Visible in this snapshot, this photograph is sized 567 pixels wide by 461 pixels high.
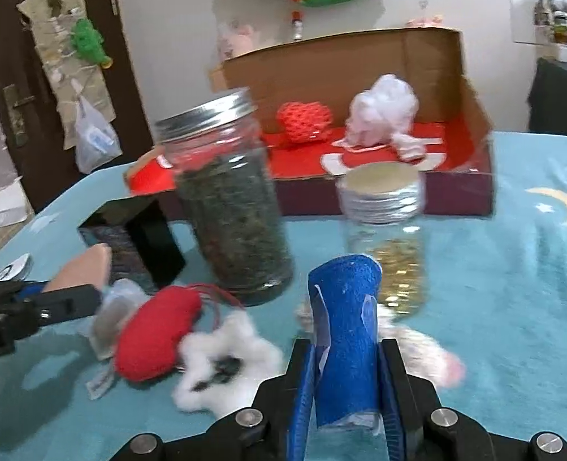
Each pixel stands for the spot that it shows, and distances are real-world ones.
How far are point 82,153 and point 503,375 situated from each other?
1.585m

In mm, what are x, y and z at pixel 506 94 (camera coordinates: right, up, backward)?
(818, 545, -1059)

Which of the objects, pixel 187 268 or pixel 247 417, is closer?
pixel 247 417

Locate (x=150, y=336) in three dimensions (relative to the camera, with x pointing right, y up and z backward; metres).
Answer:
(-0.077, -0.058, -0.183)

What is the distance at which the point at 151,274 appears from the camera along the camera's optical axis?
24.8 cm

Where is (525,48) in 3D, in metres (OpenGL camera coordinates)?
(0.845, 0.709, -0.929)

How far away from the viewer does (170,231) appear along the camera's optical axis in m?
0.267

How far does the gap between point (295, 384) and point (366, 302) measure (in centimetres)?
4.7

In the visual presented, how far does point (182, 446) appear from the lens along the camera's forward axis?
7.2 cm

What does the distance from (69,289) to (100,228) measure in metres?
0.073

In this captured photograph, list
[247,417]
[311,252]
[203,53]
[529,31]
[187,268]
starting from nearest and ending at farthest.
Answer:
[247,417]
[311,252]
[187,268]
[529,31]
[203,53]

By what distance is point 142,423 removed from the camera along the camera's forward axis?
160 millimetres

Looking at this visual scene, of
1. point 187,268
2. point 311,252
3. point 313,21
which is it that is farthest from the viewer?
point 313,21

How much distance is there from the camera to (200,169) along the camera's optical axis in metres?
0.178

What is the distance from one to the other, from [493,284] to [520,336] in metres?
0.044

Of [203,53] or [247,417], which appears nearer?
[247,417]

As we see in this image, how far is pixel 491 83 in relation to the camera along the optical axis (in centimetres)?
106.5

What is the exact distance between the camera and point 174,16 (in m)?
1.376

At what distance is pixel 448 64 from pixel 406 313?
1.226ft

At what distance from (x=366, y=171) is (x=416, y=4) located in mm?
1247

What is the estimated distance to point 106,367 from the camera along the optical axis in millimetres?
199

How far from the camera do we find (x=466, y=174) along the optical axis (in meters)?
0.218

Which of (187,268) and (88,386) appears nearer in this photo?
(88,386)
